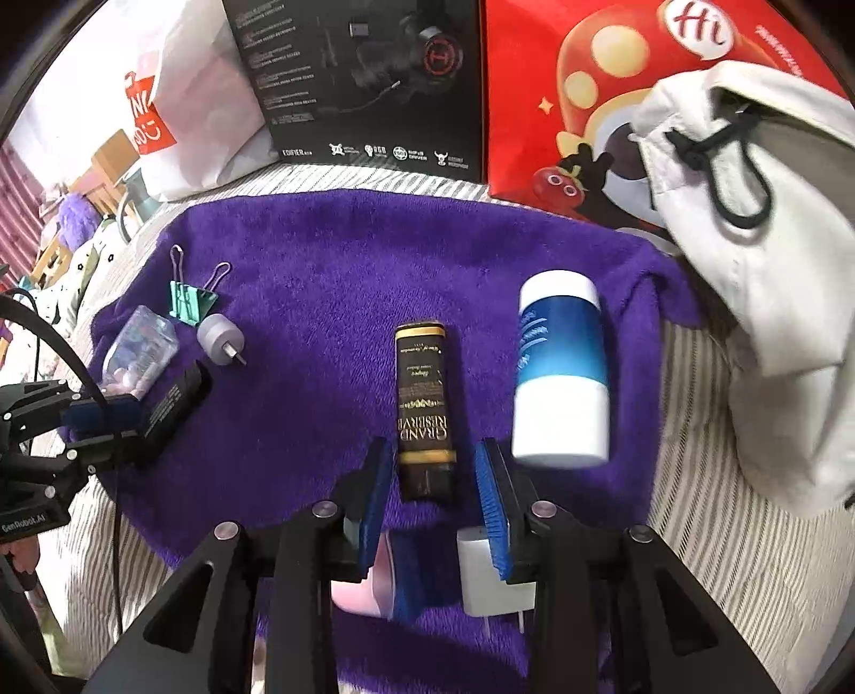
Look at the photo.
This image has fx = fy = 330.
Operator: Camera-wise, the black-and-gold tube or the blue-and-white bottle, which is closer?
A: the blue-and-white bottle B: the black-and-gold tube
Robot: A: the blue-and-white bottle
Operator: width check, the black-and-gold tube vs 1.9 inches: is it wider
A: Yes B: No
Robot: B: No
